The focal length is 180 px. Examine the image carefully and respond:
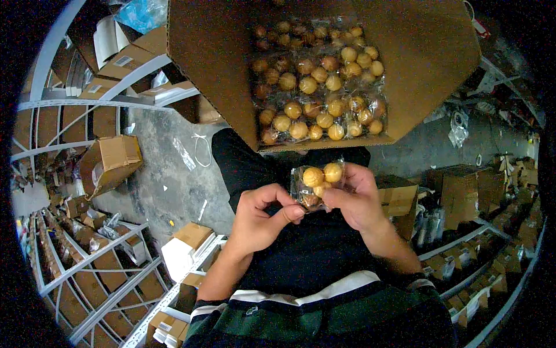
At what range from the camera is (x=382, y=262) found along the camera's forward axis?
25.8 centimetres

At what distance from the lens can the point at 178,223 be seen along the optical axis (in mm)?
1183

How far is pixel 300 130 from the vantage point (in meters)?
0.229

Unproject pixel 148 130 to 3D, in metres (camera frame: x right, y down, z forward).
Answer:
(-1.059, -0.318, 1.106)

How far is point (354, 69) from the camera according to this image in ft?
0.651

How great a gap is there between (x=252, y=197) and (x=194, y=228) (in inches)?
45.27

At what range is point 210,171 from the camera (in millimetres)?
1096

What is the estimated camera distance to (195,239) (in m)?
0.998

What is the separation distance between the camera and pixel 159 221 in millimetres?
1195

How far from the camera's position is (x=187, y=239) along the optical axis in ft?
3.315

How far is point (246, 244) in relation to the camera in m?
0.226

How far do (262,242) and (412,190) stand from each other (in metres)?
0.848

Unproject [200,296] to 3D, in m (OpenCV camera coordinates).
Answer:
(-0.172, 0.269, 0.282)

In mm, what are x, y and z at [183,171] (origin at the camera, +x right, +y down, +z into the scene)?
(-680, 6, 1112)

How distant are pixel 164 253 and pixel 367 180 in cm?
111.5
